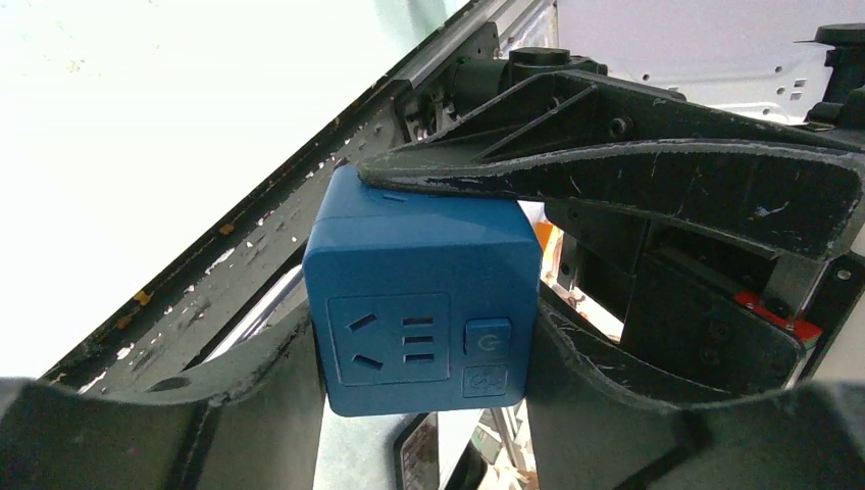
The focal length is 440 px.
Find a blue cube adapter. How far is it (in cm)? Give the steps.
Position in the image: (421, 262)
Edge pixels: (306, 285), (533, 317)
Span in the image = sqrt((533 - 306)**2 + (317 - 285)**2) = 229 px
Actual span ~ 5.8 cm
Depth = focal length * actual span / span in the image = 440 * 5.8 / 229 = 11.1 cm
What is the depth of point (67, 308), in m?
0.222
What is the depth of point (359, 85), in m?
0.362
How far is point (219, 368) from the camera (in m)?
0.083
